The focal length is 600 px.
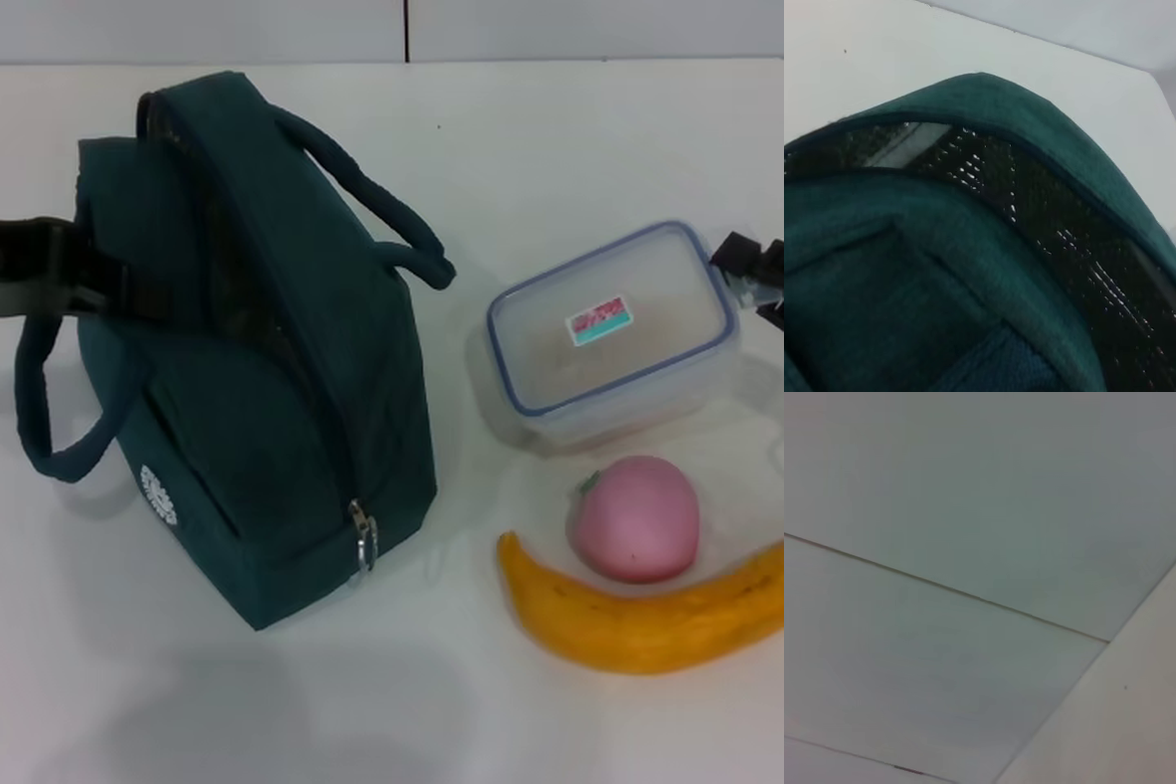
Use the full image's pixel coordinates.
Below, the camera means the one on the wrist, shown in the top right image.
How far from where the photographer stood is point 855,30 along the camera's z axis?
1.450 ft

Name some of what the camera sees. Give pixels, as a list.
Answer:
- bag (928, 284)

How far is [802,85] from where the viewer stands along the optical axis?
0.379m

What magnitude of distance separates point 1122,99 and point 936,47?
35.4 centimetres

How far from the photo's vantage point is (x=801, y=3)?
1.343ft

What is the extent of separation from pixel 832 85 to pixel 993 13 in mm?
239

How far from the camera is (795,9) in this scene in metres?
0.402

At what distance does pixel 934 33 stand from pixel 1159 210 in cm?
36.1

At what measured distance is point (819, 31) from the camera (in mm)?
412

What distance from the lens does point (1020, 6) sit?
1.944 feet

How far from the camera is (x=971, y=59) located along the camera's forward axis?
553 millimetres

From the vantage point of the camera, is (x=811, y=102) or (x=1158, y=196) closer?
(x=811, y=102)

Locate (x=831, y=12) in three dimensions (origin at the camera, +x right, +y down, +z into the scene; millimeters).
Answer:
(-106, -131, 429)

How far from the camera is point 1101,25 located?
70.3 centimetres

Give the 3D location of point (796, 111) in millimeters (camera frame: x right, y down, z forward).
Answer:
(-112, -52, 366)

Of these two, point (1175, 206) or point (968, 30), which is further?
point (1175, 206)

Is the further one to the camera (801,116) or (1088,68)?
(1088,68)

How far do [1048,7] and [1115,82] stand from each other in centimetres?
21.2
